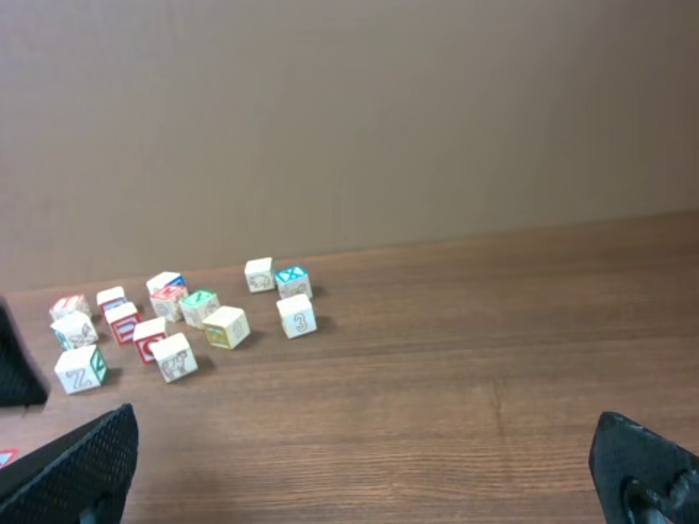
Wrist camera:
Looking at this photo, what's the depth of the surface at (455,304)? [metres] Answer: Around 0.481 metres
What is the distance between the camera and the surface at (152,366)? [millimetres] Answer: Around 467 millimetres
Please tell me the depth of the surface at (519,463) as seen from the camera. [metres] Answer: Around 0.300 metres
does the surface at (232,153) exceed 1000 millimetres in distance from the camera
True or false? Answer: False
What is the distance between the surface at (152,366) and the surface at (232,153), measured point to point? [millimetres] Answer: Around 278 millimetres
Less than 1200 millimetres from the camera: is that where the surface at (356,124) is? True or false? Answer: True
